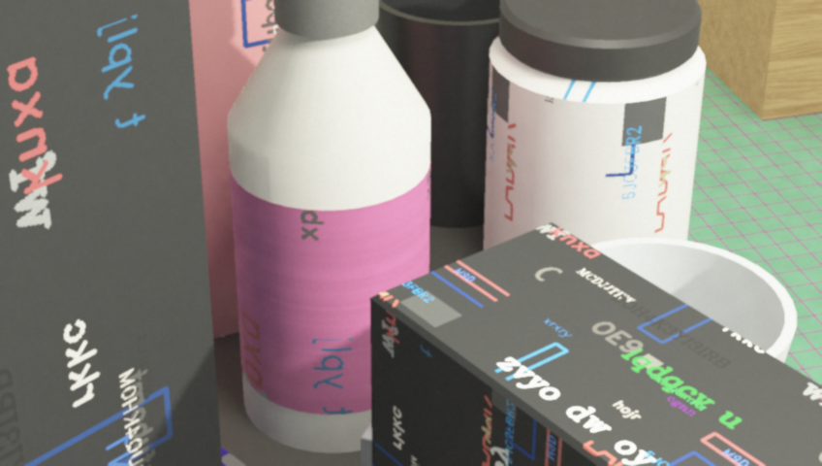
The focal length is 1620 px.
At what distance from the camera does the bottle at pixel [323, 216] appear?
465 mm
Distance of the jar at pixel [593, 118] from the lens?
529 mm
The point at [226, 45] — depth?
510 mm
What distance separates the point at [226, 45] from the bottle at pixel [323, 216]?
78 mm
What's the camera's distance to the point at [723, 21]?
2502 mm
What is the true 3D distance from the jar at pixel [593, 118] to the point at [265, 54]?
118 mm
